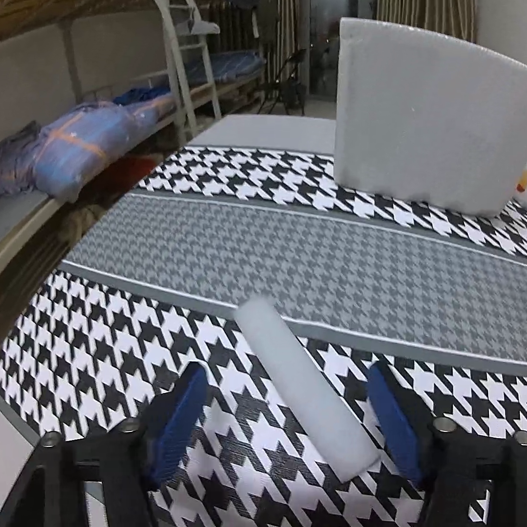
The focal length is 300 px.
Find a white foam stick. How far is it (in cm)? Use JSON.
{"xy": [338, 435], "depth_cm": 12.0}
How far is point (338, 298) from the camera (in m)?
0.179
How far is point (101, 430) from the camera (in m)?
0.121
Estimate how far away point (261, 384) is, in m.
0.143
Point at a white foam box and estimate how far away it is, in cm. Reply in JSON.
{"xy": [440, 116], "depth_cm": 18.5}
